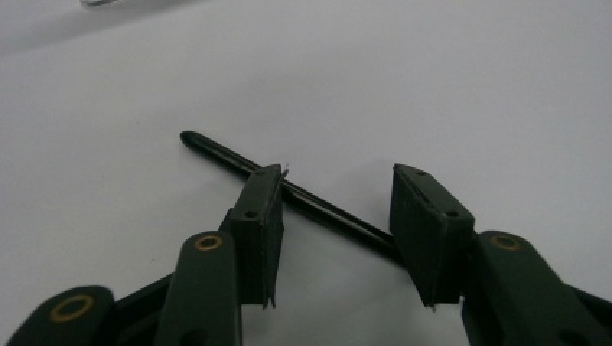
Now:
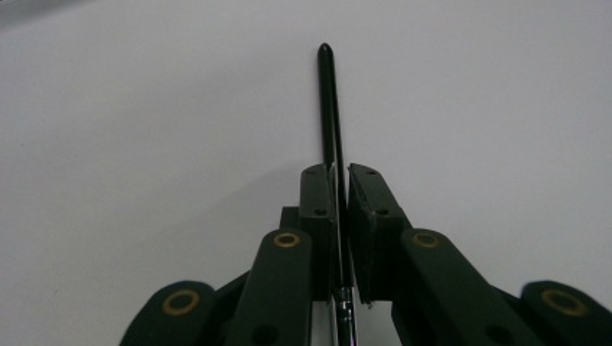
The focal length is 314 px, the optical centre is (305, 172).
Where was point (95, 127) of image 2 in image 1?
[201, 113]
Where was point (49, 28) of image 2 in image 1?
[171, 20]
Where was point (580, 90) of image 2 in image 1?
out of view
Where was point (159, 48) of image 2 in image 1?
[264, 46]
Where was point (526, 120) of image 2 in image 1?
out of view
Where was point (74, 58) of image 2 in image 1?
[189, 48]
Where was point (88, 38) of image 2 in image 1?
[203, 31]
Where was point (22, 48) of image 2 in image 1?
[148, 36]
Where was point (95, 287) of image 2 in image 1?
hidden
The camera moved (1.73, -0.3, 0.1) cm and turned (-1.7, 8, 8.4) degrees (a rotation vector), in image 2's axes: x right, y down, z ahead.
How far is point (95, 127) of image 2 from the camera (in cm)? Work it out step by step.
Match in image 1: (201, 113)
Lens distortion: small
Corrected for the turn = (201, 113) rotated by (1.7, -8, -8.4) degrees = (140, 120)
Disparity in x = 140 − 95 = 45 px
Pixels from centre = 140 − 305 = -165 px
Depth = (focal length × move right − pixels from centre × move ahead) ÷ disparity = (314 × 1.73 − (-165) × 0.1) ÷ 45 = (543.22 − (-16.5)) ÷ 45 = 559.72 ÷ 45 = 12.4 cm
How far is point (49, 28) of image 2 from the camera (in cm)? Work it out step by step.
Match in image 1: (171, 20)
Lens distortion: small
Corrected for the turn = (171, 20) rotated by (1.7, -8, -8.4) degrees = (89, 22)
Disparity in x = 89 − 49 = 40 px
Pixels from centre = 89 − 305 = -216 px
Depth = (focal length × move right − pixels from centre × move ahead) ÷ disparity = (314 × 1.73 − (-216) × 0.1) ÷ 40 = (543.22 − (-21.6)) ÷ 40 = 564.82 ÷ 40 = 14.1 cm
